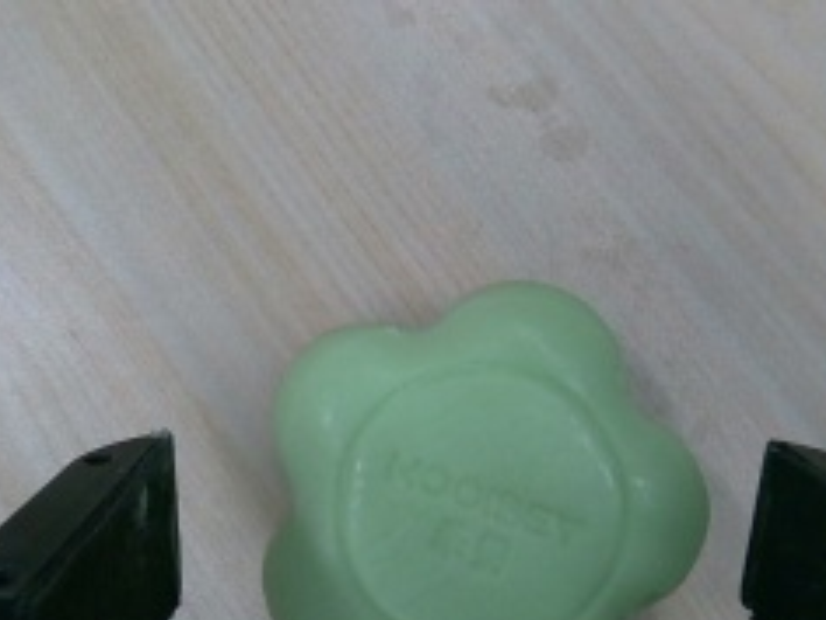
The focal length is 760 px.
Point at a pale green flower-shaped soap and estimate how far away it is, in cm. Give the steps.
Position in the image: (495, 527)
Edges: (295, 509), (705, 509)
Size in the image = 705 - 295 = 410 px
True size: about 5.7 cm
Depth = focal length * true size / size in the image = 760 * 5.7 / 410 = 10.6 cm
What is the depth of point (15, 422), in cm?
13.8
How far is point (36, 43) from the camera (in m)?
0.14
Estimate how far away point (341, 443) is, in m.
0.10
